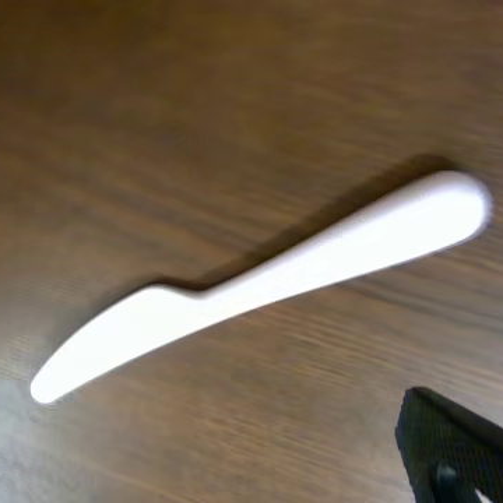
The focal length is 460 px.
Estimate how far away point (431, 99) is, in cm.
13.5
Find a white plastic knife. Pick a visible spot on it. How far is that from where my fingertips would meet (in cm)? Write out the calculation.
Where the fingertips would meet: pixel (183, 413), depth ~ 9.5 cm
White plastic knife: pixel (429, 215), depth ~ 14.0 cm
Ahead = object depth - fingertip depth = 14.0 - 9.5 = 4.5 cm
Right of the fingertips ~ 7.6 cm
Down from the fingertips ~ -4.5 cm
Distance = sqrt(ahead**2 + right**2 + down**2) = sqrt(4.5**2 + 7.6**2 + (-4.5)**2) = 9.9 cm
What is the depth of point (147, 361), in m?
0.18
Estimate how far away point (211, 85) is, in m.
0.15
